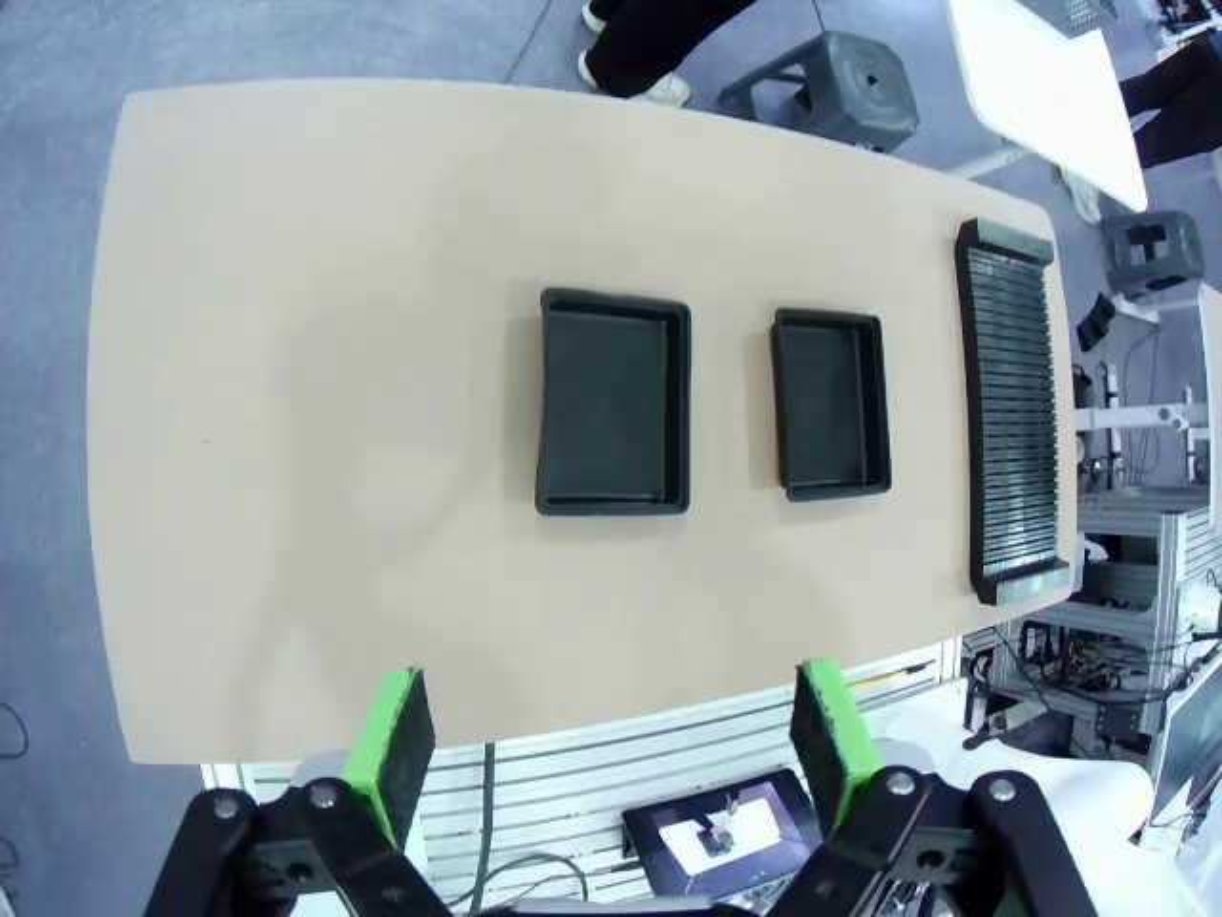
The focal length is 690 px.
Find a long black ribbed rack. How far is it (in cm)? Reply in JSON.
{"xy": [1007, 348], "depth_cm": 77.6}
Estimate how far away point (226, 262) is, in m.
0.488
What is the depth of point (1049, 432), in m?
0.811
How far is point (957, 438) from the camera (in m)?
0.766
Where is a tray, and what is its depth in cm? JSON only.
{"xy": [617, 352], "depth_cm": 60.9}
